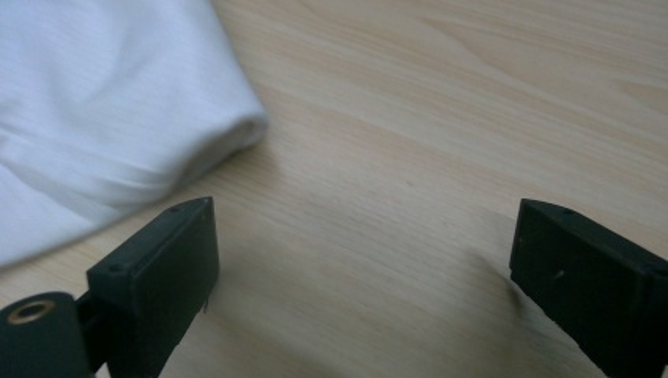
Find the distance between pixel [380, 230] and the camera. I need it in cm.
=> 12.7 centimeters
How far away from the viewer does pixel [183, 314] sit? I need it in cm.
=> 7.5 centimeters
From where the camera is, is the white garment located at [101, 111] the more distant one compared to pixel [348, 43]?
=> No
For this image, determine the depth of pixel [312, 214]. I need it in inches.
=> 5.1 inches
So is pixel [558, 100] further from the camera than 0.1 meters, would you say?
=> Yes
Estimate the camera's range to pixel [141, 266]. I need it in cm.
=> 6.1 centimeters
